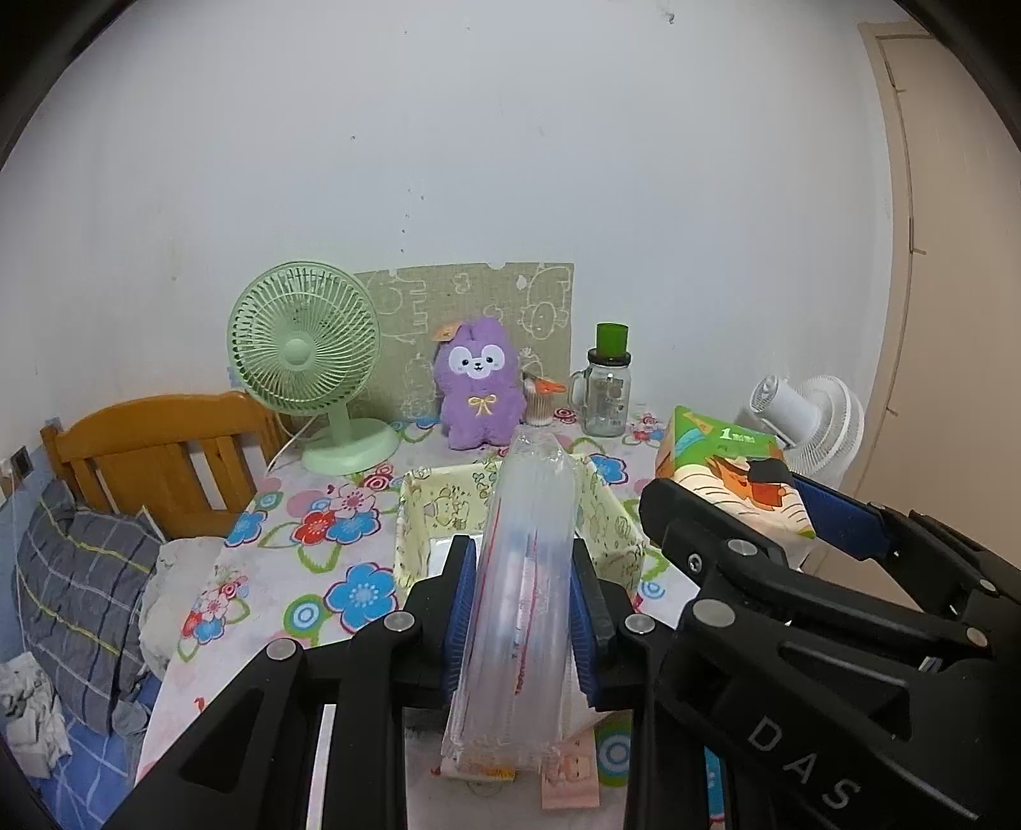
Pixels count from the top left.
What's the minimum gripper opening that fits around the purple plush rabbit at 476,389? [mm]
133 mm
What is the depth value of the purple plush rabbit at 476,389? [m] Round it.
0.62 m
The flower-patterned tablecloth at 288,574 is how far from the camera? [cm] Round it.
38 cm
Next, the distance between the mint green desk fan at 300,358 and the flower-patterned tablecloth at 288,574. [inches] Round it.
10 in
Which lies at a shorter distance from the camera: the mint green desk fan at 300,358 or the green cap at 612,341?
the mint green desk fan
